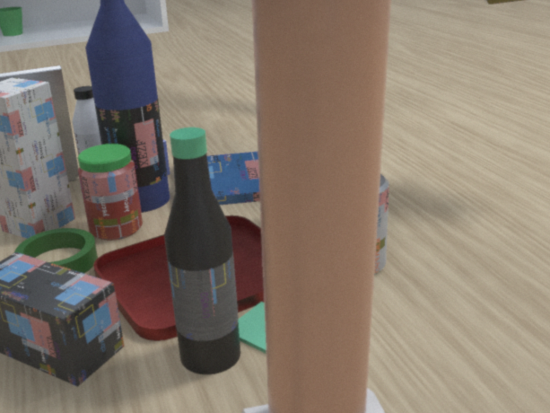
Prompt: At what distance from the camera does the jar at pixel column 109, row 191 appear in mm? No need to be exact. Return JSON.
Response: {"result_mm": 821}

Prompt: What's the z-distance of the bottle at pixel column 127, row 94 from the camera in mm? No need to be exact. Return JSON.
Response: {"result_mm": 852}

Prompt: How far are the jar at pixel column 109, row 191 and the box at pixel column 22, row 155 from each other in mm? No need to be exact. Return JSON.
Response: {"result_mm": 120}

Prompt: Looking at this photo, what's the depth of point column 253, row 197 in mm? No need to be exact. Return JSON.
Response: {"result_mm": 943}

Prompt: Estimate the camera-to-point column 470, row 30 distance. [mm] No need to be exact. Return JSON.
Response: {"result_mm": 1908}

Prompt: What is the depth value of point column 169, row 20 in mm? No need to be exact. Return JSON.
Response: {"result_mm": 2321}

